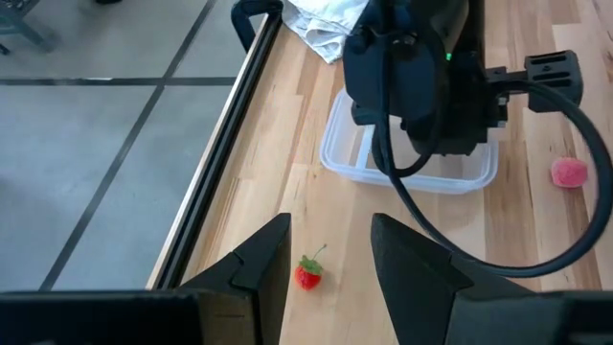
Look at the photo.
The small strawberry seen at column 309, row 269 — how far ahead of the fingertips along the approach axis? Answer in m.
0.171 meters.

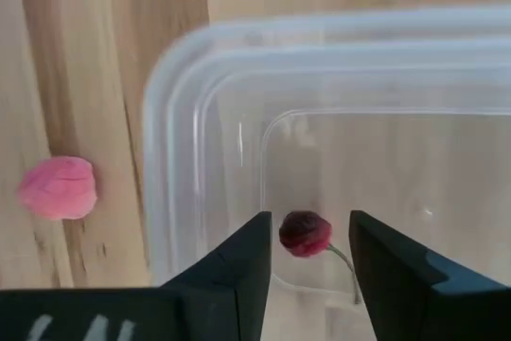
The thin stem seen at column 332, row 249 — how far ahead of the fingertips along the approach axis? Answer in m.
0.017 meters.

